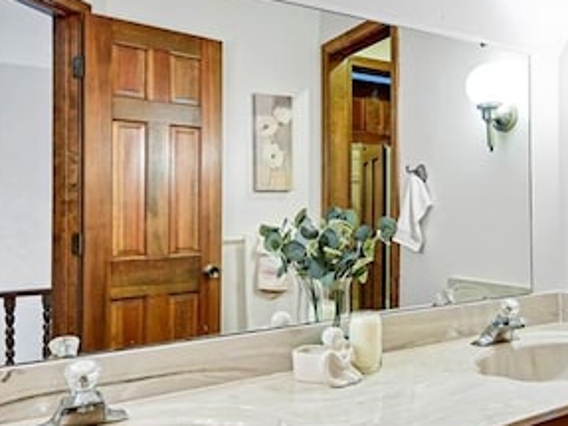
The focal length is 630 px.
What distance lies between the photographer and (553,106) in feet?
6.87

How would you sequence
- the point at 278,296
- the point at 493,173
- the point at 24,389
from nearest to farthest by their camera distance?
the point at 24,389
the point at 278,296
the point at 493,173

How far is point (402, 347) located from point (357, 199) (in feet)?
1.50

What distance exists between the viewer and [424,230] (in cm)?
192

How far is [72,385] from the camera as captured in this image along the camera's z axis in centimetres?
129

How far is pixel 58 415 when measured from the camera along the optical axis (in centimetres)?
127

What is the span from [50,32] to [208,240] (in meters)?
0.58

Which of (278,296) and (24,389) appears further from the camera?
(278,296)

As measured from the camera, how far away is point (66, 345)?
1.37 metres

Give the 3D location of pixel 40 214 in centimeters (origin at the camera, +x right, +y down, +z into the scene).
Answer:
(-50, 0, 145)

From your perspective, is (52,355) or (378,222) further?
(378,222)

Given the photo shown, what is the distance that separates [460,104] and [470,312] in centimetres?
69

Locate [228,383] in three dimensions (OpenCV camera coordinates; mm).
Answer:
(-122, 405, 1540)

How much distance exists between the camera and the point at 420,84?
1.94 meters

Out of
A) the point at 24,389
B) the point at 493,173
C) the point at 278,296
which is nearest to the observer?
the point at 24,389

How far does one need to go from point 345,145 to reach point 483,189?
1.86 feet

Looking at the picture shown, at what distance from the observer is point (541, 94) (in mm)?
2093

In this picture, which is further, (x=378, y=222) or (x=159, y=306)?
(x=378, y=222)

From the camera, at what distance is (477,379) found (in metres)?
1.46

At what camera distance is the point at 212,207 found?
1.60m

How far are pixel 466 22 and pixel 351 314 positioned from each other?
999mm

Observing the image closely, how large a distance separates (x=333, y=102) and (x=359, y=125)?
0.11 m

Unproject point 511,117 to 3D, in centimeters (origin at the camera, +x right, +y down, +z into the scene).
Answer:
(79, -33, 207)
